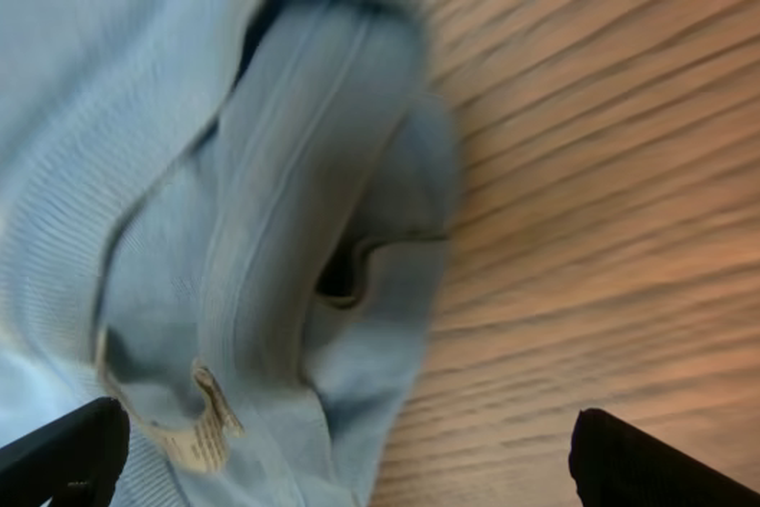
(1) Say how far the tool tip is from the blue cloth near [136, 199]. Tell me briefly.
Solution: That's about 9.9 centimeters.
